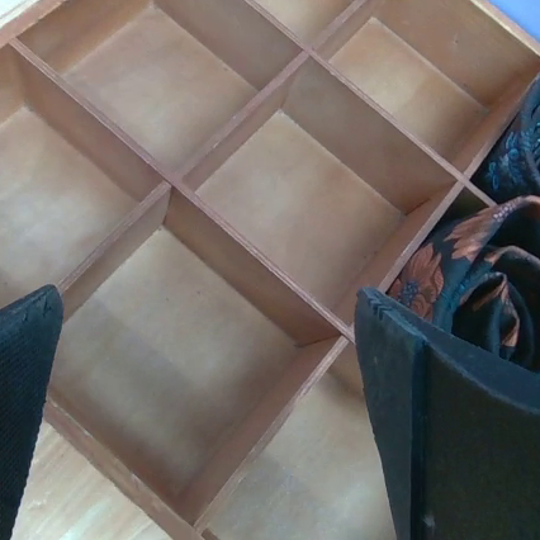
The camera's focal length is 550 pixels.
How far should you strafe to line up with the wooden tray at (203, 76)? 0.3 inches left.
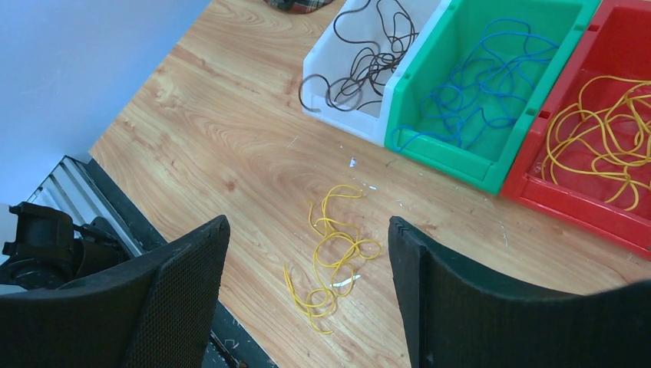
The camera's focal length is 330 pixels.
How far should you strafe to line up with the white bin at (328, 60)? 0.5 inches right.
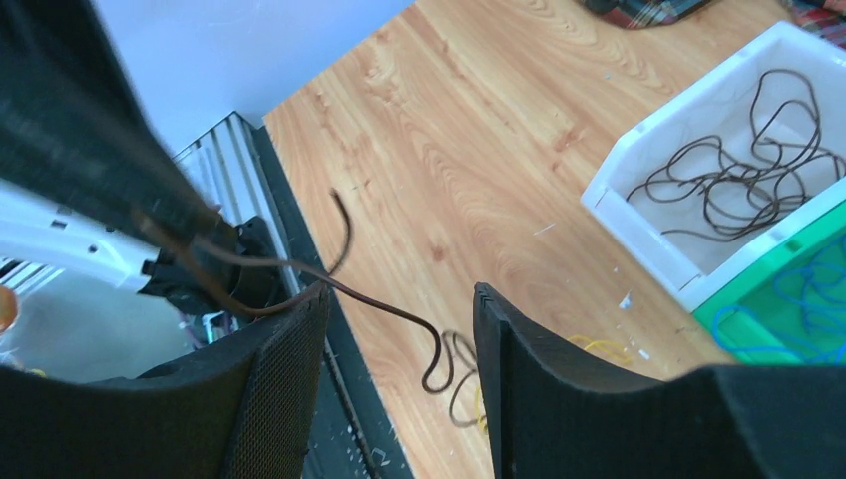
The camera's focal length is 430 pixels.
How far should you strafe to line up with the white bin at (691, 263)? 7.8 inches right.
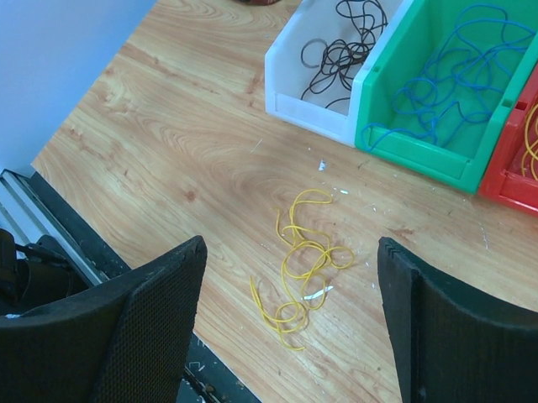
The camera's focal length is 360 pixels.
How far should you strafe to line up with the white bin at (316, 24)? 0.6 inches right.
